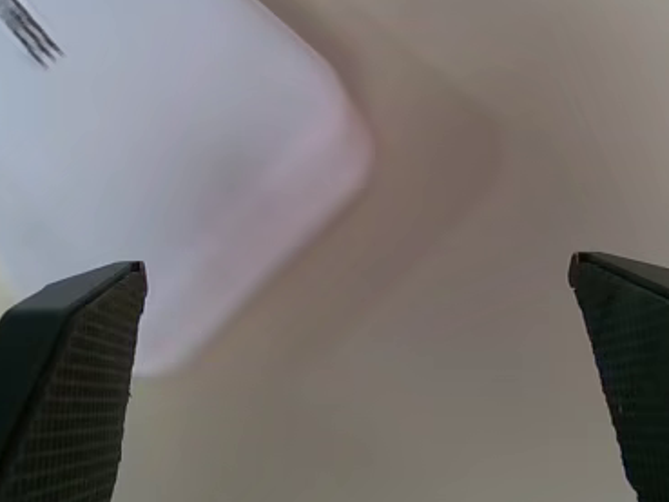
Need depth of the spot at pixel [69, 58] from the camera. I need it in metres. 0.169 meters
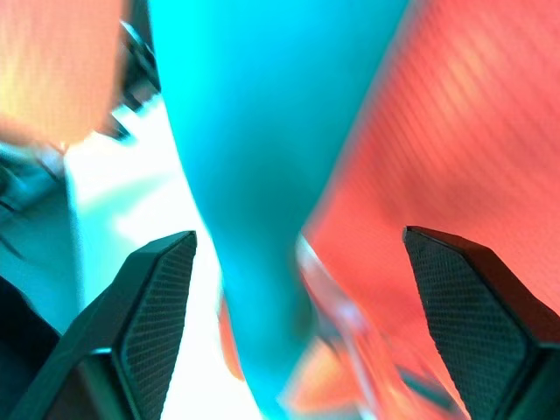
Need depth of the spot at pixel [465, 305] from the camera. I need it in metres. 0.074 meters
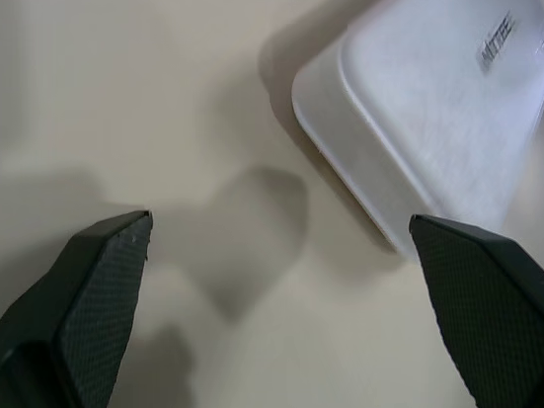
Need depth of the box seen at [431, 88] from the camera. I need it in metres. 0.122 meters
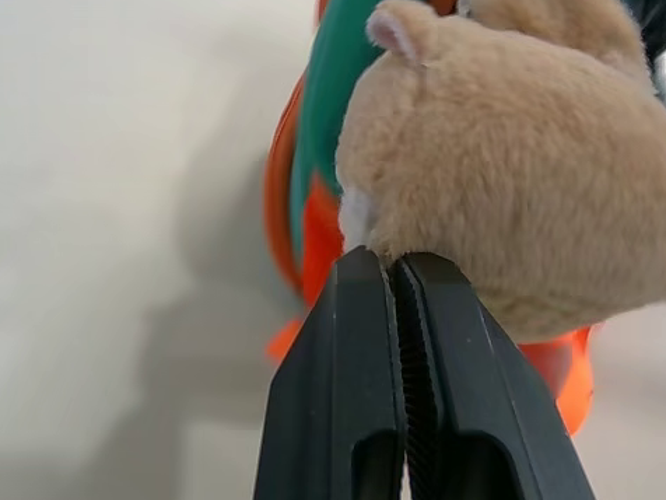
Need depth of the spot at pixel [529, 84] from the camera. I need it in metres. 0.096 meters
